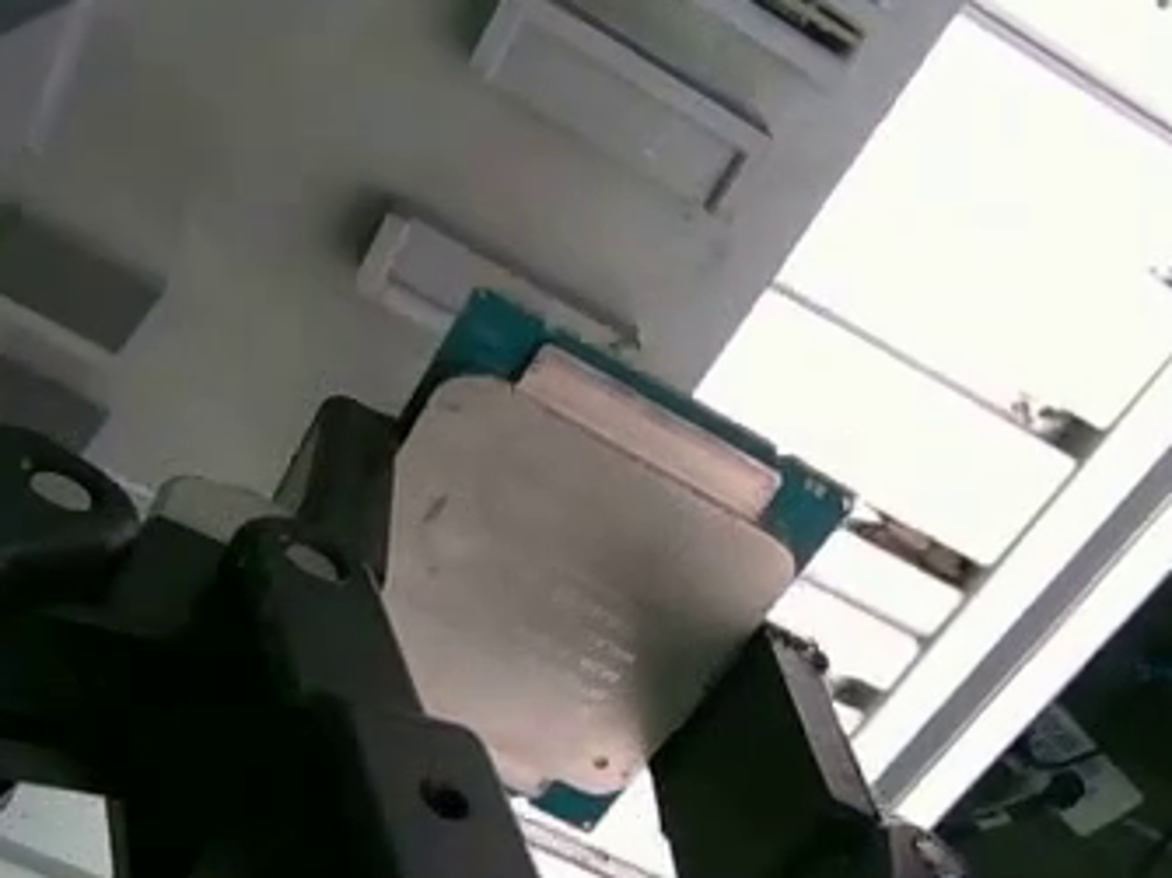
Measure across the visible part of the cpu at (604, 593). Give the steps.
Actual size ~ 4.3 cm
Opposite edges: (392, 461), (722, 667)
Size in the image = sqrt((722 - 392)**2 + (667 - 461)**2) = 389 px
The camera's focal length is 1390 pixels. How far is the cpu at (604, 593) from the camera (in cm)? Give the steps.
Depth = focal length * actual size / size in the image = 1390 * 4.3 / 389 = 15.4 cm
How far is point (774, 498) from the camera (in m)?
0.144
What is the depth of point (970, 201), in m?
0.280
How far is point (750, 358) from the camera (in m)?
0.299
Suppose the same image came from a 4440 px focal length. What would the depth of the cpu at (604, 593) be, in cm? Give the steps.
Depth = focal length * actual size / size in the image = 4440 * 4.3 / 389 = 49.1 cm
